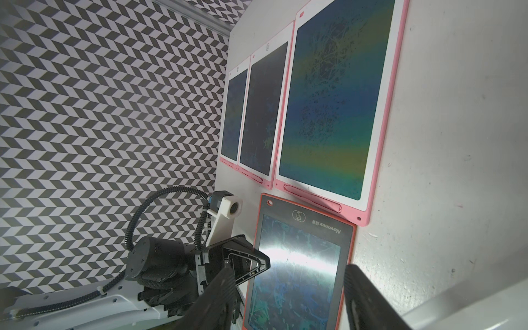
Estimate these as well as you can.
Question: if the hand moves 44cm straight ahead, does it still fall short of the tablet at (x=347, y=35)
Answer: no

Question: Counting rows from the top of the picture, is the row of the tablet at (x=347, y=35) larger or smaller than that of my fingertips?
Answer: smaller

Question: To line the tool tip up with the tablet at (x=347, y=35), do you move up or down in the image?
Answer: up

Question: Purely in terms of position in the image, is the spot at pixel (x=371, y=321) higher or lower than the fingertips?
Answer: lower

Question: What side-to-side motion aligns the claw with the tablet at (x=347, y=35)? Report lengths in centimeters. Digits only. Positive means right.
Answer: 9.1

